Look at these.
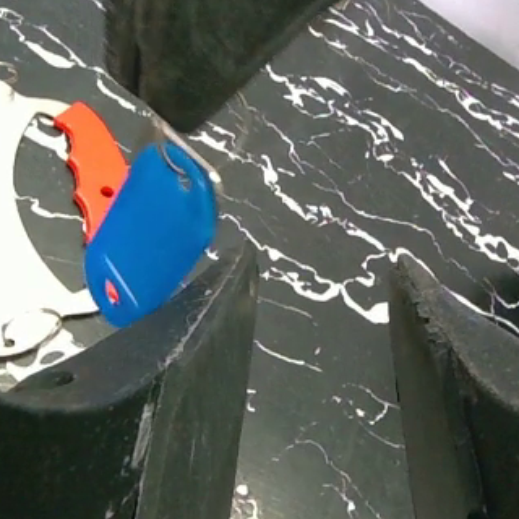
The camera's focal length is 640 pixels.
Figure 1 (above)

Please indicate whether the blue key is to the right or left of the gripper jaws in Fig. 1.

left

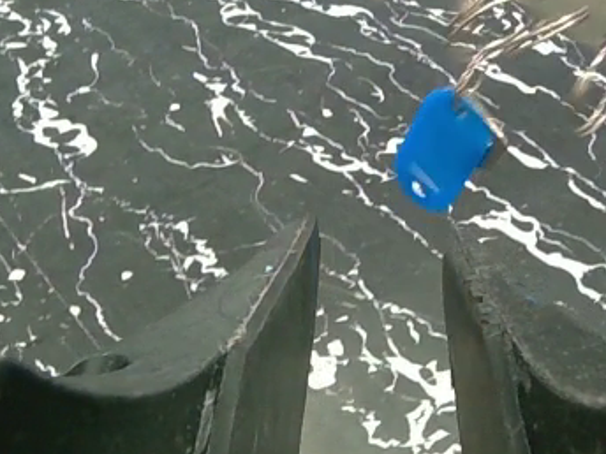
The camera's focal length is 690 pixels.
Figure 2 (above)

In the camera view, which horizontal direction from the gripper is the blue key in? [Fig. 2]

right

